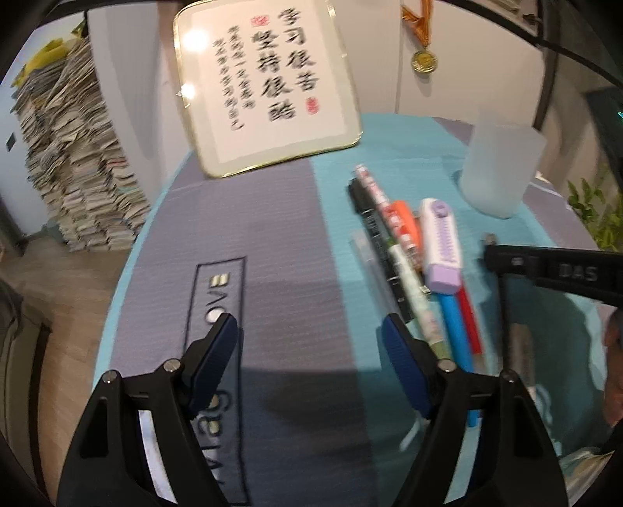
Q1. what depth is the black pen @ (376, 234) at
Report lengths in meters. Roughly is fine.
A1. About 0.17 m.

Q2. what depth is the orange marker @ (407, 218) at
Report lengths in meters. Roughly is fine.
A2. About 0.17 m.

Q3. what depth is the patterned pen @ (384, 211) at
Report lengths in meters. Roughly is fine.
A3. About 0.18 m.

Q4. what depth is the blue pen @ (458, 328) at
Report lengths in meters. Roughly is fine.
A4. About 0.12 m.

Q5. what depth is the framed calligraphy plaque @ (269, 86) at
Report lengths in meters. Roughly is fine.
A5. About 0.21 m.

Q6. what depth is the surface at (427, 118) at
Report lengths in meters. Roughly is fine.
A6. About 0.36 m.

